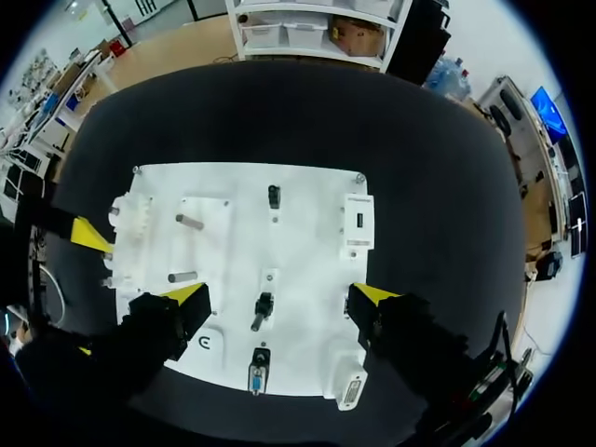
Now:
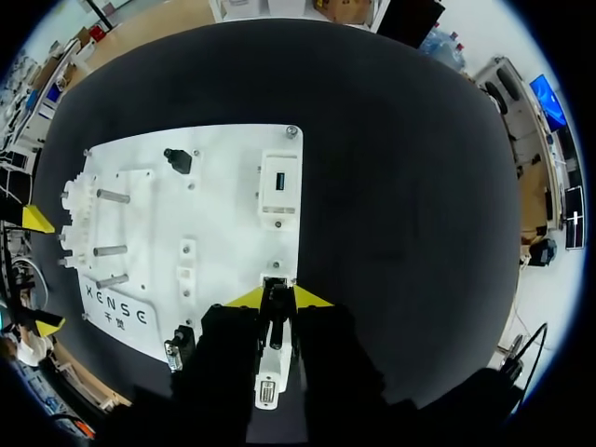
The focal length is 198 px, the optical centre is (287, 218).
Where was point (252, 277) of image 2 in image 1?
[330, 300]
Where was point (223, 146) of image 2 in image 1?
[303, 186]
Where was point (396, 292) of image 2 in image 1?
[432, 305]
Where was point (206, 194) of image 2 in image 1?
[288, 227]
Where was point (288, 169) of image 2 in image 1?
[365, 211]
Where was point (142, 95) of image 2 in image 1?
[201, 121]
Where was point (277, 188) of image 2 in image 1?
[358, 226]
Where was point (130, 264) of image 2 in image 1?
hidden
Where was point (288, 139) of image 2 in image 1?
[356, 184]
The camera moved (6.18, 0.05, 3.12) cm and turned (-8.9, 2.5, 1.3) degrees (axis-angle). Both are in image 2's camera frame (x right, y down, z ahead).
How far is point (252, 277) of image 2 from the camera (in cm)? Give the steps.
Match in image 1: (330, 300)
Lens distortion: too large to triangulate
Estimated depth ≈ 15.2 cm
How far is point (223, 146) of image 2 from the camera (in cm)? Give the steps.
Match in image 1: (303, 186)
Lens distortion: too large to triangulate
Estimated depth ≈ 15.9 cm
